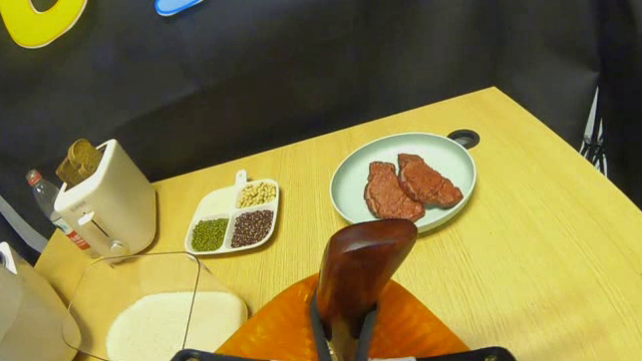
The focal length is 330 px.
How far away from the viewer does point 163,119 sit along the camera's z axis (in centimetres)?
61.3

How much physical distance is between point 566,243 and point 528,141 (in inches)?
8.30

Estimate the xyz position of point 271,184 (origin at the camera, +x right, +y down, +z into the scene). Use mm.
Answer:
(-81, 9, 523)

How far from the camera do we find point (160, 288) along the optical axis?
0.38m

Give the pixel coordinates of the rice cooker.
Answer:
(8, 313)

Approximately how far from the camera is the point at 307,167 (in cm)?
54.9

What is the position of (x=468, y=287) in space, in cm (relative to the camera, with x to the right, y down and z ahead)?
(14.6, 12.9, 28.5)

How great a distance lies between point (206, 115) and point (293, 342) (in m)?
0.61

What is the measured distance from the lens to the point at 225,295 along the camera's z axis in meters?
0.32

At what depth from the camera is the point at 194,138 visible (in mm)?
647

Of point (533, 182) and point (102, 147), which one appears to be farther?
point (102, 147)

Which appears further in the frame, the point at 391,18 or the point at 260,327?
the point at 391,18

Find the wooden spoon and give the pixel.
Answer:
[356, 267]

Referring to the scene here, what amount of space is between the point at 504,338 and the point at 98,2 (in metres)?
0.86

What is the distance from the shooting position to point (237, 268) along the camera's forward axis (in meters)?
0.41

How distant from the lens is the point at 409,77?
23.21 inches

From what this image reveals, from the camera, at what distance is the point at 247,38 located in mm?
520

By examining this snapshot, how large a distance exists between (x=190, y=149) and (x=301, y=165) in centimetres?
27.9
